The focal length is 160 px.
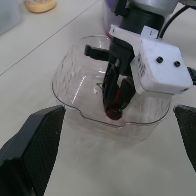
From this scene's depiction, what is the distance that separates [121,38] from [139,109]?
14.1 centimetres

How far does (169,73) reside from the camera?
0.118 meters

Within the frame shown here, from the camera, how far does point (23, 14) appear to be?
44.2 centimetres

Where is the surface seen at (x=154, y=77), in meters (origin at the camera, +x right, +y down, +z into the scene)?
(0.040, -0.014, 0.112)

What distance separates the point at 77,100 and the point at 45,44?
183 mm

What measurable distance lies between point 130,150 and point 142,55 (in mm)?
148

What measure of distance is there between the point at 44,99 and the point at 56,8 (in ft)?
1.061

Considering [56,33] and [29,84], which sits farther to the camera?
[56,33]

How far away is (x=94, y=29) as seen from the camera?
40.9 centimetres

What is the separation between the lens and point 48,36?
15.24 inches

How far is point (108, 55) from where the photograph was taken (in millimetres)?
195

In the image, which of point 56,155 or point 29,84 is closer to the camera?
point 56,155

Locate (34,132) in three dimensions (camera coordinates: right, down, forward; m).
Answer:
(-0.025, 0.014, 0.065)

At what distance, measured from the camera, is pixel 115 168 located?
0.212m

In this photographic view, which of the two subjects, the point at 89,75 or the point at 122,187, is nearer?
the point at 122,187

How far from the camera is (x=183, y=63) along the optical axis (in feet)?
0.419

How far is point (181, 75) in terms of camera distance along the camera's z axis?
120mm
